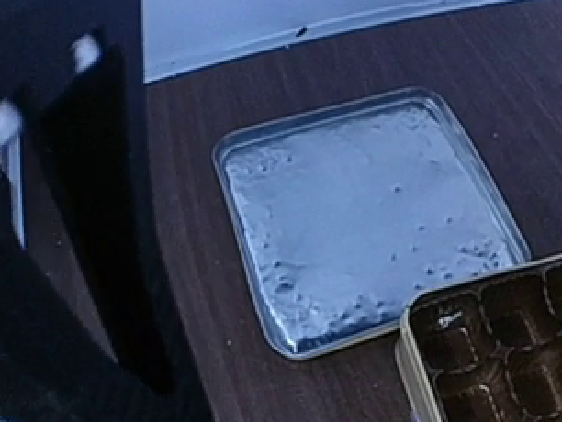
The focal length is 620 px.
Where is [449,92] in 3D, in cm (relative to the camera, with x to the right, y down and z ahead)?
(13.7, -9.9, 49.5)

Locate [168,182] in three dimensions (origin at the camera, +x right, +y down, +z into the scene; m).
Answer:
(-0.086, -0.022, 0.469)

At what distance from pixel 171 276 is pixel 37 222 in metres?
0.123

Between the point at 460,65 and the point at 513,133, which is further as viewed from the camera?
the point at 460,65

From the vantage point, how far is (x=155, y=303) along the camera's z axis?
90 mm

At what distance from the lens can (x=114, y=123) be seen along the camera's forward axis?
8.4cm

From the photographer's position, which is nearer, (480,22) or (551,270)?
(551,270)

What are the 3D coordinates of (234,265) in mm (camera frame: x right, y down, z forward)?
(-32, 37, 427)

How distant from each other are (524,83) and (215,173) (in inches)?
10.62

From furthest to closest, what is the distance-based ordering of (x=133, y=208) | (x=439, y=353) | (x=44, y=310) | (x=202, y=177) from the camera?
(x=202, y=177), (x=439, y=353), (x=133, y=208), (x=44, y=310)

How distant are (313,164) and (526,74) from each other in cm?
20.9

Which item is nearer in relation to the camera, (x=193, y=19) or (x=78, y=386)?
(x=78, y=386)

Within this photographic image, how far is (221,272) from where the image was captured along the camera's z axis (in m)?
0.425

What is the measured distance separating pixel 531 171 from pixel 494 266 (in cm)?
9.3

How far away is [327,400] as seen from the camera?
0.372 m

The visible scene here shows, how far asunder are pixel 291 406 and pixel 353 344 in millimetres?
57

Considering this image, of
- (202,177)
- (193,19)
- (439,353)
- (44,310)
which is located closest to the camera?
(44,310)

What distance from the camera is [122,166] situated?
0.085m

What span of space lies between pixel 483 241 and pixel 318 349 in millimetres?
140

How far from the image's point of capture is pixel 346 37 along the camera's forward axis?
539 mm

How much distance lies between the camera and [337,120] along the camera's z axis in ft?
1.595

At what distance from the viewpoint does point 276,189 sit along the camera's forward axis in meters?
0.454

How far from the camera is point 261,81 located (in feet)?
1.694
